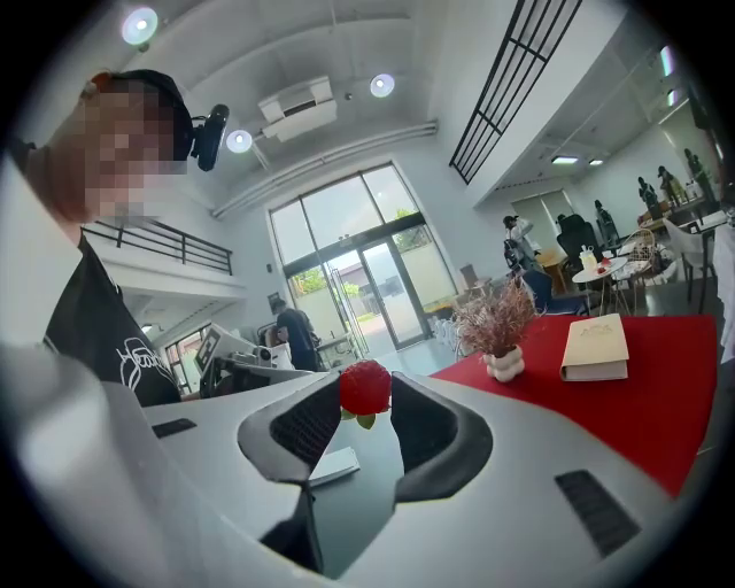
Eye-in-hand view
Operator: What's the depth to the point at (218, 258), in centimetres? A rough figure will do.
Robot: 328 centimetres.
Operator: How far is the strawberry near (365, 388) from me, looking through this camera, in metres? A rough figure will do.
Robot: 0.10 metres.
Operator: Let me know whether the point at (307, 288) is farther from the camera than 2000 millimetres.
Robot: Yes.
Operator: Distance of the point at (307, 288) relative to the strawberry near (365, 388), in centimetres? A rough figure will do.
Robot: 395 centimetres.
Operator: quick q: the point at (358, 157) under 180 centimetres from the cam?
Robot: No.
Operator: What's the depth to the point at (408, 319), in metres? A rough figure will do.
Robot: 3.68 metres.
